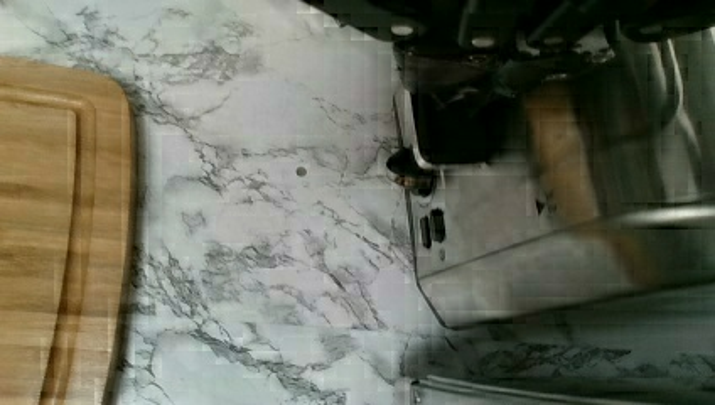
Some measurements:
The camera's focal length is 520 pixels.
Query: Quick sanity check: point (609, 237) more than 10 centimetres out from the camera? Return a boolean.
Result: true
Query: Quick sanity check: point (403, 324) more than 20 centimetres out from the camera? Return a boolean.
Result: true
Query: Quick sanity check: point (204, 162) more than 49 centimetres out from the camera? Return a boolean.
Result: false
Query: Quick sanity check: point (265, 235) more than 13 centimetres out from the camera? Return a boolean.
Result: true
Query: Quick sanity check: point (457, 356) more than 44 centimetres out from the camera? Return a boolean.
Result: false
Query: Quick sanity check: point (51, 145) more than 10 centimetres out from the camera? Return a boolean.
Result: true
